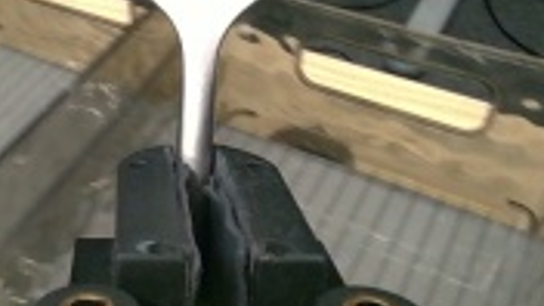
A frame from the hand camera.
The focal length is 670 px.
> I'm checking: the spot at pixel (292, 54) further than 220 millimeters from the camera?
yes
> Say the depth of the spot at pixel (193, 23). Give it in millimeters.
93 millimeters
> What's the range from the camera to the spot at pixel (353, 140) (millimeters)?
326 millimeters
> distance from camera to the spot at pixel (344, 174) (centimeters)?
32.9 centimeters
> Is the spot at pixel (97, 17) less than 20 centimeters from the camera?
no
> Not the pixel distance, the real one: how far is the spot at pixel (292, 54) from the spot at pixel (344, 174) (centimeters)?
6.2 centimeters
